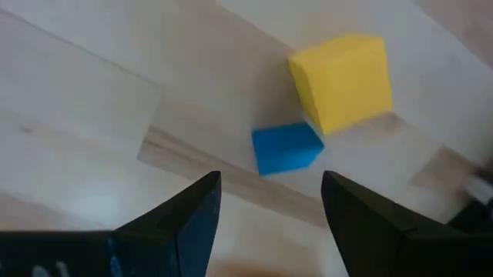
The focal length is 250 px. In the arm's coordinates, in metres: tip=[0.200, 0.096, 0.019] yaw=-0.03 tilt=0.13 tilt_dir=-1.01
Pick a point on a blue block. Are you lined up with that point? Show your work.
Blue block: at (288, 145)
Where the gripper would land: (265, 157)
Error right in the image ≈ 0.012 m
Error up in the image ≈ 0.004 m
Image right, in the arm's axes = (cos(yaw), sin(yaw)) = (cos(-0.03), sin(-0.03)) = (1.000, -0.030)
Image up, in the arm's axes = (-sin(yaw), cos(yaw)) = (0.030, 1.000)
Move = error right · image right + error up · image up = 0.012 · (1.000, -0.030) + 0.004 · (0.030, 1.000) = (0.012, 0.004) m
New position = tip + move = (0.200, 0.096) + (0.012, 0.004) = (0.212, 0.100) m
Length of the move = √(0.012² + 0.004²) = 0.013 m
Lined up (within 0.02 m)? 0.013 < 0.02, so yes
